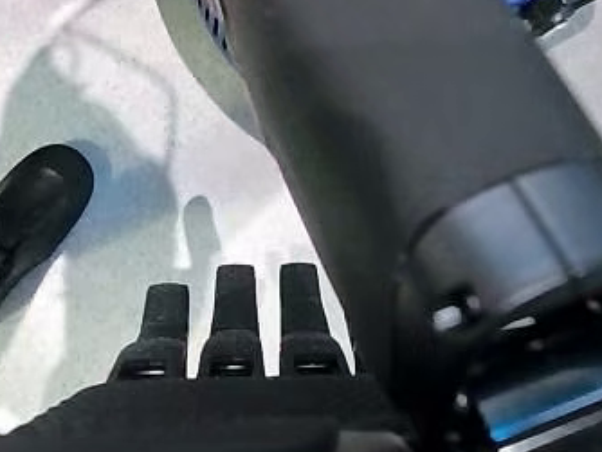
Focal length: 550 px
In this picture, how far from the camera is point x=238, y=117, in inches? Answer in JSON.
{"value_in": 21.1}

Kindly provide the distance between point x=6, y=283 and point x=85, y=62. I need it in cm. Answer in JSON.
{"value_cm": 21.2}

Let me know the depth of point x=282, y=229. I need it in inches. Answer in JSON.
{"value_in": 21.0}

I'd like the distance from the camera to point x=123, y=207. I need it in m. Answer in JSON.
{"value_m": 0.496}

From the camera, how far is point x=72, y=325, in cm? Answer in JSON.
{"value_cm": 47.3}

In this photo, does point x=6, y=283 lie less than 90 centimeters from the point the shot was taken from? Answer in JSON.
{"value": true}

